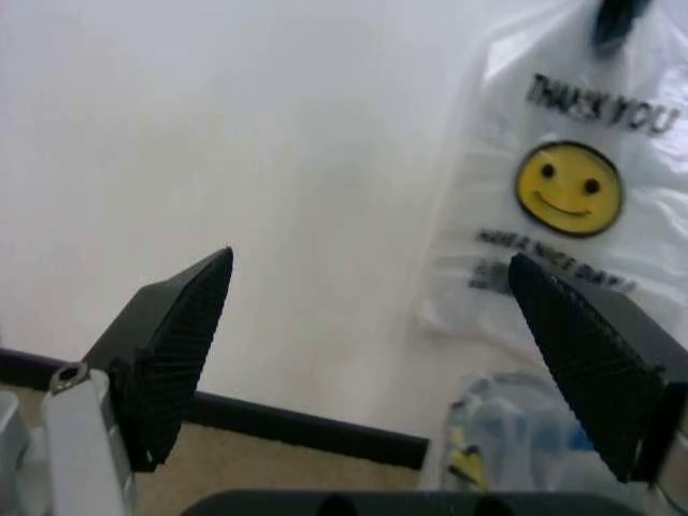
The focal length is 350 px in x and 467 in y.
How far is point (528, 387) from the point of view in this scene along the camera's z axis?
357 millimetres

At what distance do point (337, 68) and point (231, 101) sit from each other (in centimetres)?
13.7

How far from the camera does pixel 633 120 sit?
404mm

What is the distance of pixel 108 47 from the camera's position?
42.2cm

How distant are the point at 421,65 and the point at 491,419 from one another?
312mm

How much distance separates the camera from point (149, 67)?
16.88 inches

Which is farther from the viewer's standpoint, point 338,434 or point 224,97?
point 338,434

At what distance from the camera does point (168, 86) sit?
17.15 inches

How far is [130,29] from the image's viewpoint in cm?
41.6

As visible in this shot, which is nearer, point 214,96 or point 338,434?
point 214,96

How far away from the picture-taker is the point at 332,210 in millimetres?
483

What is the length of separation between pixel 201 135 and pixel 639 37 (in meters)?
0.526

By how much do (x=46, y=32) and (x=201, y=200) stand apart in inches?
8.94

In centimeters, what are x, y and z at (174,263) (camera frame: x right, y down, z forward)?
(-24.6, 0.0, 50.8)

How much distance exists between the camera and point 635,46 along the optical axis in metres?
0.395

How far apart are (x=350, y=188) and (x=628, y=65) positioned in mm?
337

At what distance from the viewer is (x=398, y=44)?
1.380 feet

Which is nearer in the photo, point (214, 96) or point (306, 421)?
point (214, 96)

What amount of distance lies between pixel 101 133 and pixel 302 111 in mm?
266

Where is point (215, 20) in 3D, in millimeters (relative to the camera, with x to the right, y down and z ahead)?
(-153, -217, 413)

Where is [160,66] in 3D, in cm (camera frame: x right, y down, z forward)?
(-22.6, -18.3, 42.9)
